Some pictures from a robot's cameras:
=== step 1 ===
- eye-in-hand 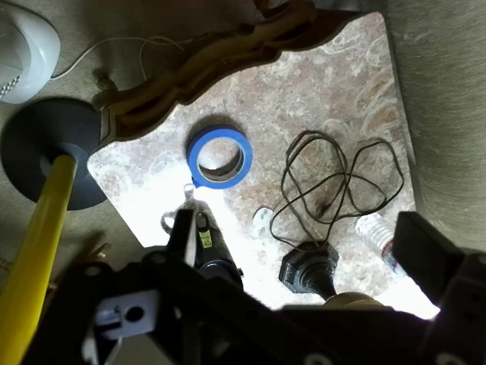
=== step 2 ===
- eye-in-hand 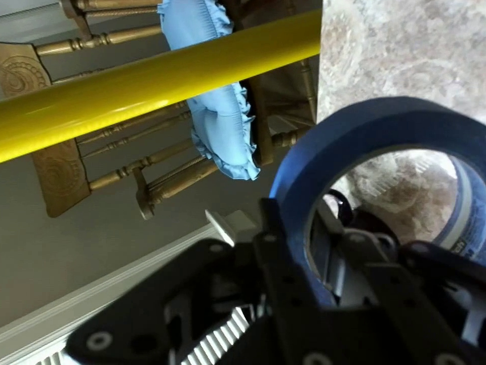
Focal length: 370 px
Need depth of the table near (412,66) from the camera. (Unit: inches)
10.7 in
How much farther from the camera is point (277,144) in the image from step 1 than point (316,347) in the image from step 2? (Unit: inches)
22.8 in
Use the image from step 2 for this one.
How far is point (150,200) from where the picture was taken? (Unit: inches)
38.4 in
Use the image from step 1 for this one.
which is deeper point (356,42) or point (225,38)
point (225,38)
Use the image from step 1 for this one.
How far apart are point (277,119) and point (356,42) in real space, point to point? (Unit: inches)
6.7 in
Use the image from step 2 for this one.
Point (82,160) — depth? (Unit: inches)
48.1 in
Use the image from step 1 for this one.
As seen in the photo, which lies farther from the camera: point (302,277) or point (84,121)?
point (84,121)
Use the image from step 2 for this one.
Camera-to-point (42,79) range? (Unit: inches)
40.3 in
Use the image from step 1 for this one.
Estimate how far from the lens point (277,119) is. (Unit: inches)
24.8 in
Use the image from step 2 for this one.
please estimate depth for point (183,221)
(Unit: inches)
49.2 in
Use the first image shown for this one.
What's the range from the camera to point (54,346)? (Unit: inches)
3.1 in
